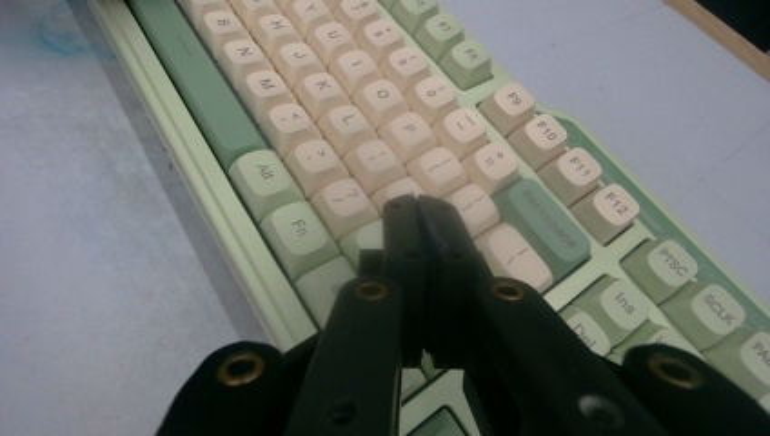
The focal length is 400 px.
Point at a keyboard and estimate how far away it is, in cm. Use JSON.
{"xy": [333, 106], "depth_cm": 15.0}
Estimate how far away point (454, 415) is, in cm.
11.1
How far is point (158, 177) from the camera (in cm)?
15.3
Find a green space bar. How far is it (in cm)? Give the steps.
Position in the image: (231, 133)
Endpoints: (177, 86), (213, 65)
Apparent span = √((213 - 177)² + (86 - 65)²) = 42 px
Physical span ≈ 1.5 cm
Depth = focal length · physical span / apparent span = 400 · 1.5 / 42 = 14.3 cm
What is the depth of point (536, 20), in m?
0.268
